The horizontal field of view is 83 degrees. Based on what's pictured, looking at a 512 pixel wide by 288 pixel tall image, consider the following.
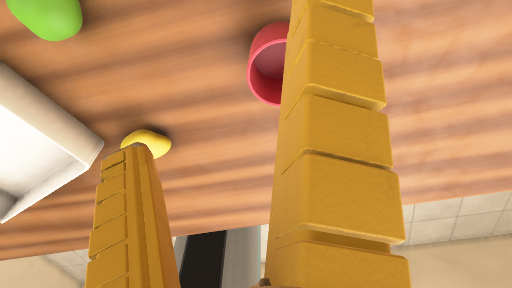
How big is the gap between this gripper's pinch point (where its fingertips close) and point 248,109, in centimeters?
17.7

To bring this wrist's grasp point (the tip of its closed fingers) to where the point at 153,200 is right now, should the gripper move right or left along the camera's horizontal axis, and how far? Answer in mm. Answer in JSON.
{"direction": "left", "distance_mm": 43}

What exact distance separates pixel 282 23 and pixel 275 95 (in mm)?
61

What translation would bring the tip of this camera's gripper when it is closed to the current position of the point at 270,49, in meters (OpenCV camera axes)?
(0.010, -0.078, 0.125)

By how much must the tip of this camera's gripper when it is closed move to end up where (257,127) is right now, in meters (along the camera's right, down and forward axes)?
(-0.001, -0.010, 0.190)

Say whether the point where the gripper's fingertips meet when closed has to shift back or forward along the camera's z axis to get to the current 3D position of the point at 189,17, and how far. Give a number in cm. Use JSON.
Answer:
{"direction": "forward", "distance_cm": 11.3}

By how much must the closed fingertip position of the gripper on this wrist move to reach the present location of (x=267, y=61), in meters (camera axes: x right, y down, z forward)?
(0.008, -0.070, 0.132)

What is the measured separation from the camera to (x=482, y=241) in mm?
1878

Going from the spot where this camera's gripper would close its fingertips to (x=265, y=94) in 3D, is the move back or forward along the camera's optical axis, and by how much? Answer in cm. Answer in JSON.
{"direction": "forward", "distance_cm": 11.6}

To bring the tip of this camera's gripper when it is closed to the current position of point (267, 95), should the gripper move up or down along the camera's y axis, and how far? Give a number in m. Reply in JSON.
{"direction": "up", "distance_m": 0.035}

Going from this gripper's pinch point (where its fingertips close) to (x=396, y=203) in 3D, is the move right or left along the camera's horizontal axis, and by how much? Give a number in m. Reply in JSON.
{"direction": "right", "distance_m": 0.019}

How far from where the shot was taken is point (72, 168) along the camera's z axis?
35.0 centimetres

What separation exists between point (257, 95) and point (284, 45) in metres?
0.057

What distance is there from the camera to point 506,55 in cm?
27.2

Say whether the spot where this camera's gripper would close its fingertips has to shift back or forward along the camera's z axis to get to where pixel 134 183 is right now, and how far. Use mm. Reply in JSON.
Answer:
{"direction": "back", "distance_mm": 21}

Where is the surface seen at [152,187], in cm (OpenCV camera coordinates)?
(-4.3, 1.8, 11.8)

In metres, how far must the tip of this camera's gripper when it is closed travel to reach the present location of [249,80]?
0.106

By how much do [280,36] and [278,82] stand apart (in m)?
0.063

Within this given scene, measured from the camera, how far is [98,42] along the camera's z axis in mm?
270

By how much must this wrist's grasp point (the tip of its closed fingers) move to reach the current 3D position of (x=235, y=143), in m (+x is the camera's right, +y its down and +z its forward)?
(-0.028, 0.008, 0.207)
